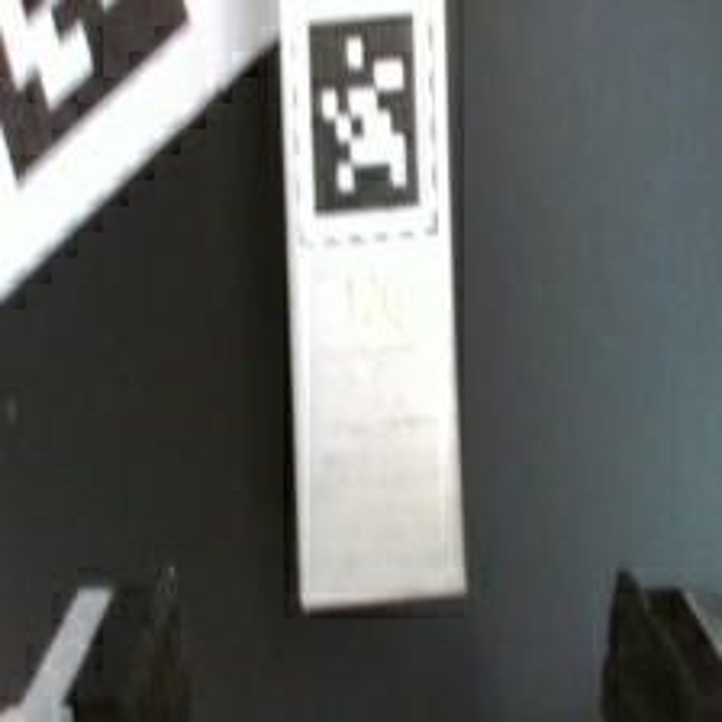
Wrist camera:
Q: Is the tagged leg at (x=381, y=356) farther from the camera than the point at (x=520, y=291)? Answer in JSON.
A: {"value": false}
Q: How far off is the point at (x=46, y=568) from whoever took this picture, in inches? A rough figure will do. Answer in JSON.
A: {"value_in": 5}
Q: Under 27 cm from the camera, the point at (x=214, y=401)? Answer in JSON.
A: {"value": true}
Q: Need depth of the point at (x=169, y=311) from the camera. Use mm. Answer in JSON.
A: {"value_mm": 125}
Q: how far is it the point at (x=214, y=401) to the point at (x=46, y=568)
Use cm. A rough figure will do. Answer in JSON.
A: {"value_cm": 5}
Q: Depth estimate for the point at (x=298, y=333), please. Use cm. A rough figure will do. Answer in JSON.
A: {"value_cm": 9}
